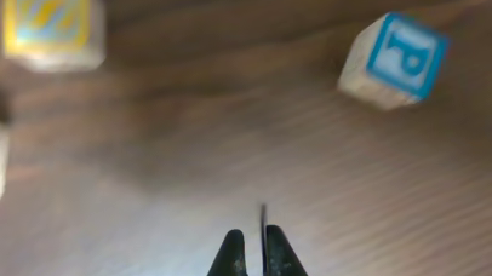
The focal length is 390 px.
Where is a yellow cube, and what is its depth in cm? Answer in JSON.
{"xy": [53, 6], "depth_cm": 15.0}
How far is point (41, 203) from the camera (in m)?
0.17
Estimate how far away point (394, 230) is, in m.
0.19
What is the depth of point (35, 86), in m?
0.17
